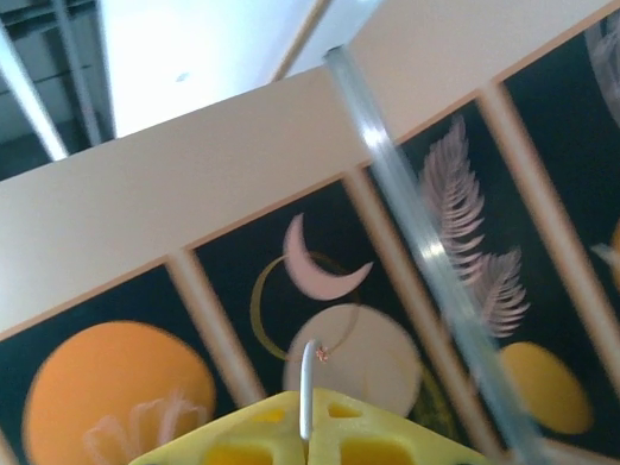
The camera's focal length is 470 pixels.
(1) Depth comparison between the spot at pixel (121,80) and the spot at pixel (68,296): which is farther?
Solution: the spot at pixel (121,80)
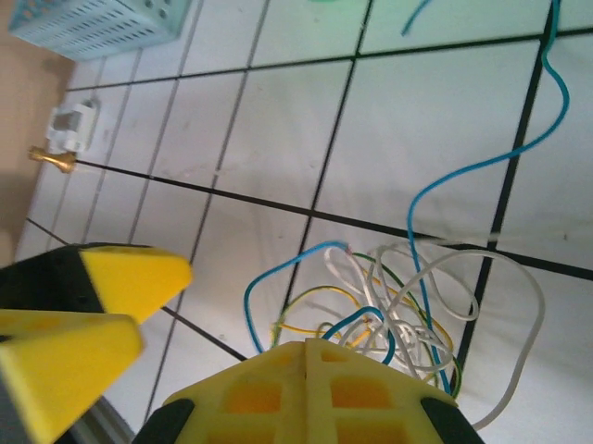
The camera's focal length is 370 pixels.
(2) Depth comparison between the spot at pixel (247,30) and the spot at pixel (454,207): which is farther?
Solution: the spot at pixel (247,30)
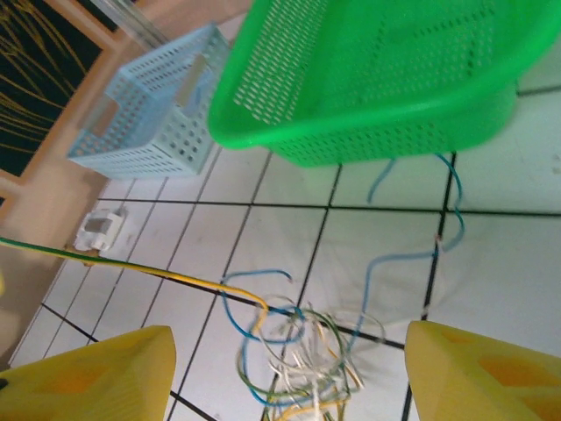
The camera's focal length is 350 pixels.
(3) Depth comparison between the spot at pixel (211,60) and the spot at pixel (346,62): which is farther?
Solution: the spot at pixel (211,60)
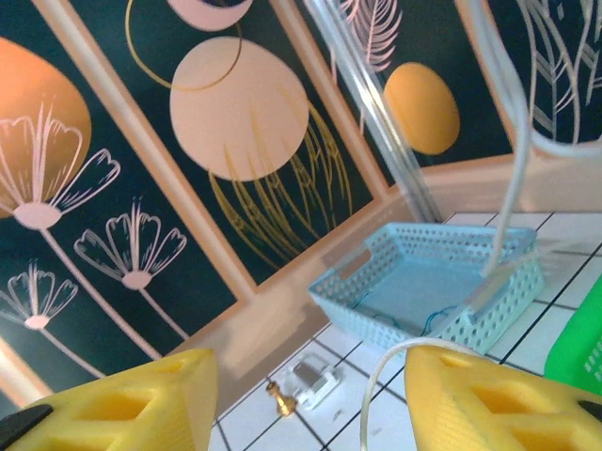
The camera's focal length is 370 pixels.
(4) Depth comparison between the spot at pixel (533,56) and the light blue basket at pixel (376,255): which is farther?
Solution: the light blue basket at pixel (376,255)
